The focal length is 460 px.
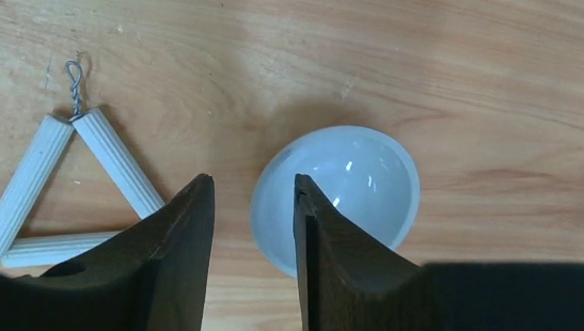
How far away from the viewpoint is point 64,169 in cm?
16.8

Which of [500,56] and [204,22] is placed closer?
[204,22]

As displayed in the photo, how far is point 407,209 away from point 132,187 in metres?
0.104

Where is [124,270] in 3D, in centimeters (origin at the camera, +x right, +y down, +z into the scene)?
(-2.7, 1.7, 7.4)

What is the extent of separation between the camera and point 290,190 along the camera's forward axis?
0.185 metres

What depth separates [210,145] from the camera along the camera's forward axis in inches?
7.00

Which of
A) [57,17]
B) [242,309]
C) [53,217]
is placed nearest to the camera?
[57,17]

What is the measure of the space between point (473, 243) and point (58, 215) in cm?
18.4

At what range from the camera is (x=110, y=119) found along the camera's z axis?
165mm

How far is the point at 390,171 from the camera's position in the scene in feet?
0.595

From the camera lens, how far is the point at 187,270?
0.101 metres

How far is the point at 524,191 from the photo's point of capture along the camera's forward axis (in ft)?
0.723

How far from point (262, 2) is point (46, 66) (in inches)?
3.12

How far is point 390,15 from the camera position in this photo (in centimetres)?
17.4

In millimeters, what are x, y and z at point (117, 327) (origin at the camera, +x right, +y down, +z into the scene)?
(-22, 20, 57)

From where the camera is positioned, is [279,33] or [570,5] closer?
[279,33]

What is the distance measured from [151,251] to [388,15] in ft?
0.431

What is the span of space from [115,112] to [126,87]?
0.010 meters

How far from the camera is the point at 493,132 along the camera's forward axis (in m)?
0.205

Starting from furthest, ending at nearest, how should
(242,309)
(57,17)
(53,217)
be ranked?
(242,309), (53,217), (57,17)

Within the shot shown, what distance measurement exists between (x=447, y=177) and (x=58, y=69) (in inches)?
6.48

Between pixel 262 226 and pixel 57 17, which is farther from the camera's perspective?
pixel 262 226

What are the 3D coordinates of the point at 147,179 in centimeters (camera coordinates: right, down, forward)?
(-5.5, 0.5, 17.3)
